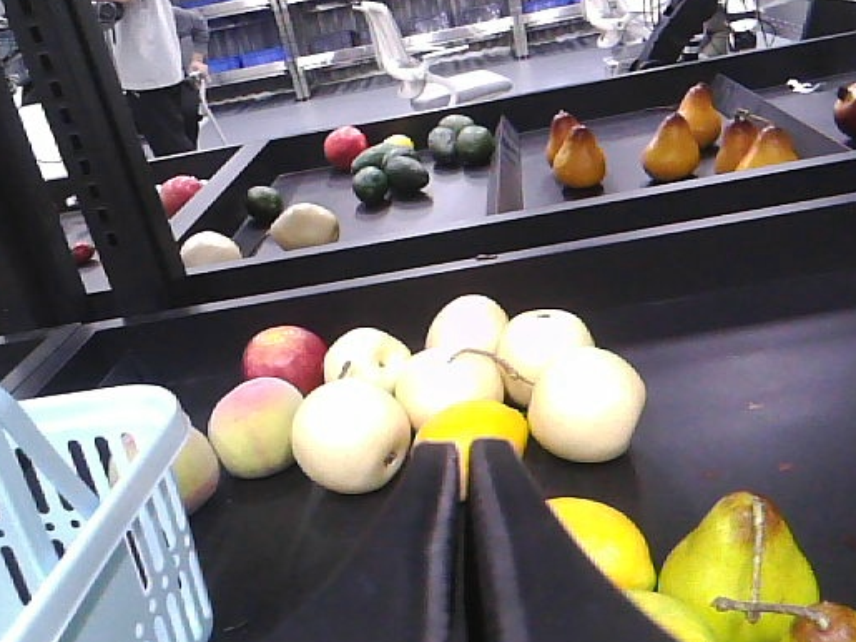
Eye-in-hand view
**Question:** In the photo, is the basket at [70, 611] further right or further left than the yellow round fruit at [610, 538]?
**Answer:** left

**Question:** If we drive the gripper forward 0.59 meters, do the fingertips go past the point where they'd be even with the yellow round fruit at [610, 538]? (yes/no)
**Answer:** yes

